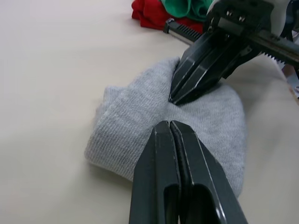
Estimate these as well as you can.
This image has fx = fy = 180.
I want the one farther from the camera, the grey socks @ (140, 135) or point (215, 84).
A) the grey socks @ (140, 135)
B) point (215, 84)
B
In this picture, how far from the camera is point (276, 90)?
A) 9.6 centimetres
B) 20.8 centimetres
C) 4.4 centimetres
B
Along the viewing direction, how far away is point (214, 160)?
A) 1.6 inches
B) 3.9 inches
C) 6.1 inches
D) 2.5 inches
D
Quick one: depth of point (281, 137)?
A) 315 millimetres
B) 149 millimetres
B
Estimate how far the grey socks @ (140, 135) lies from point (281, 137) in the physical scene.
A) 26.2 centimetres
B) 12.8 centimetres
B
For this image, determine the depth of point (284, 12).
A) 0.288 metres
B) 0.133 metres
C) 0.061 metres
B
